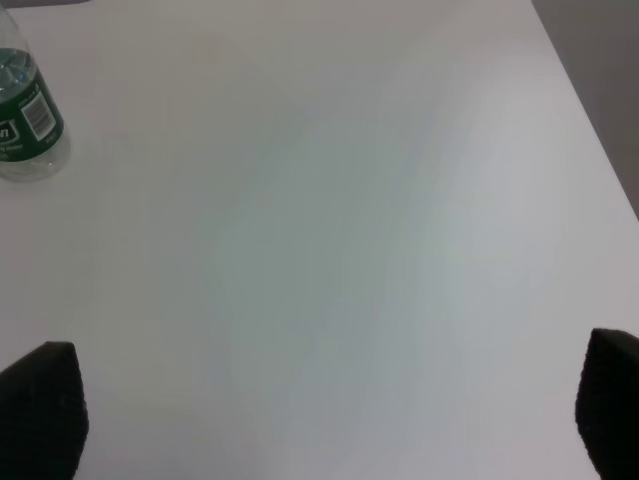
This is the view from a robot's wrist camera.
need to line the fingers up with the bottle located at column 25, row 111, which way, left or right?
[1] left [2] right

1

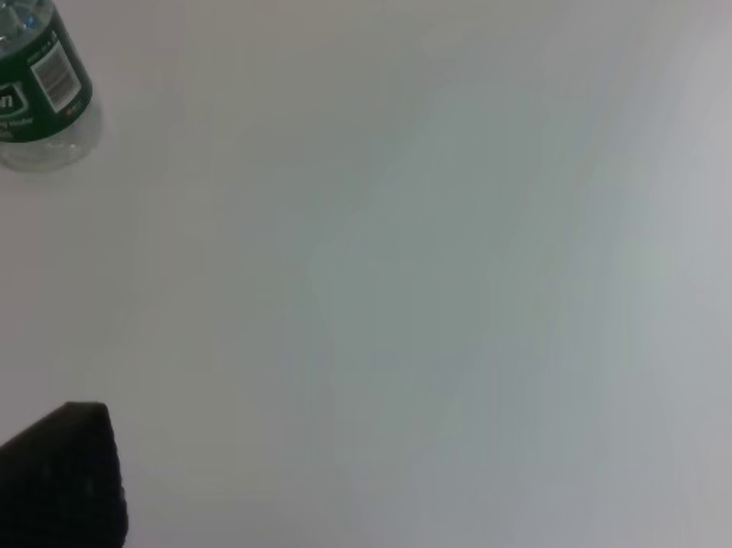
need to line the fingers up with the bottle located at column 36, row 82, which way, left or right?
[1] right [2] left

2

